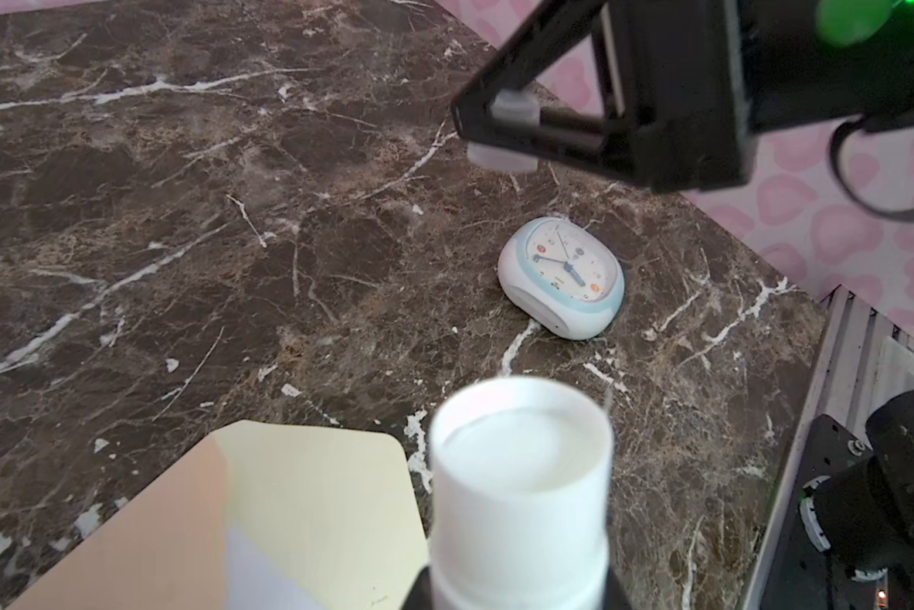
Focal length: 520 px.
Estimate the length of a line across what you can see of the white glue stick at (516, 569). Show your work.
Real size ~ 2.3 cm
Endpoints: (431, 569), (606, 569)
Size in the image = 606 - 431 = 175 px
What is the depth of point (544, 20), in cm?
15.9
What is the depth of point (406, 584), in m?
0.283
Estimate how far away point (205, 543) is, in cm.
26.0
